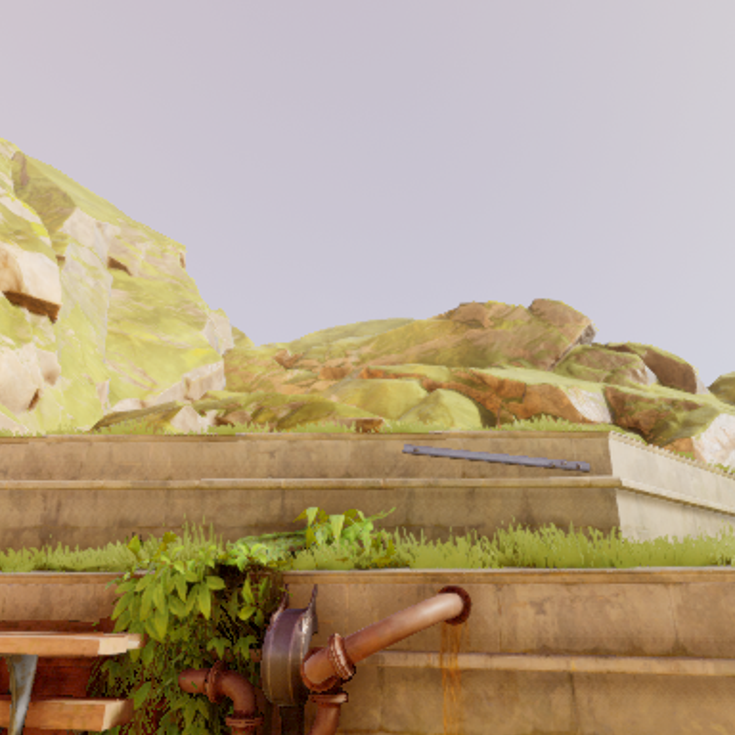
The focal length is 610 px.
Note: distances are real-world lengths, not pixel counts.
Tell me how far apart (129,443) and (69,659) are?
2.60 metres

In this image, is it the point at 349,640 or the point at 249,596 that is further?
the point at 249,596

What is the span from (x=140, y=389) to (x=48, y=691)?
472 inches

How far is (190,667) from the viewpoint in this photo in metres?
4.63

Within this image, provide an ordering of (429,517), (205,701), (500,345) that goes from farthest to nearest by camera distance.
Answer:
(500,345), (429,517), (205,701)

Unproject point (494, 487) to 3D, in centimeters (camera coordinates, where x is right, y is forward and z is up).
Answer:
(136, 653, -126)

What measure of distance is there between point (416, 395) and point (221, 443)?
8.47m

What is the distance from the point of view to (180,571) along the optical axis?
15.9ft

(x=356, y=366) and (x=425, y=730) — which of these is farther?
(x=356, y=366)

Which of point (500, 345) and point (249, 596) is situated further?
point (500, 345)

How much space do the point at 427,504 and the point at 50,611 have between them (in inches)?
141

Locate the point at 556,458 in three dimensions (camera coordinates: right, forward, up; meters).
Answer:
(2.06, 6.66, -0.98)

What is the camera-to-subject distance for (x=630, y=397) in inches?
575

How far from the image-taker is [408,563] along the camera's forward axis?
16.9 feet

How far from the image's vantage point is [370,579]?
183 inches

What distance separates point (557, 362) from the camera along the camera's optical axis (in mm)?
17979

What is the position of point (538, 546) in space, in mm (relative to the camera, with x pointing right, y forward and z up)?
(1351, 4843, -1397)

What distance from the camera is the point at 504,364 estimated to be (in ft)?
58.6

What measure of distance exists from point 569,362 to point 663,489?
11.2 meters

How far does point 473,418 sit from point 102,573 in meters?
10.0

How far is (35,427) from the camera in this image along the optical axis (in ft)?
39.4

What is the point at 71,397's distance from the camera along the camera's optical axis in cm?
1342

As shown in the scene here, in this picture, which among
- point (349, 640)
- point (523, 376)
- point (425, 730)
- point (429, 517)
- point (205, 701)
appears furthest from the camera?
point (523, 376)
